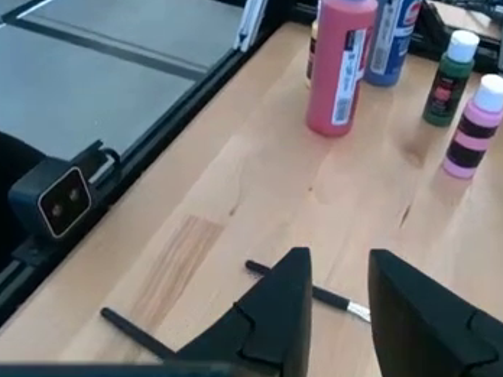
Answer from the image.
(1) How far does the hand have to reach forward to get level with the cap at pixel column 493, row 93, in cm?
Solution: About 30.5 centimetres along the axis.
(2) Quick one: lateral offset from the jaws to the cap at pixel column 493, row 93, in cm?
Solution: Approximately 15.3 centimetres to the right.
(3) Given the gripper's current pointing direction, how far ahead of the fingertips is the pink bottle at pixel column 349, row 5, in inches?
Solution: 12.9 inches.
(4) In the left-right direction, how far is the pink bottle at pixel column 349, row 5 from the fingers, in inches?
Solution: Maybe 1.2 inches to the right.
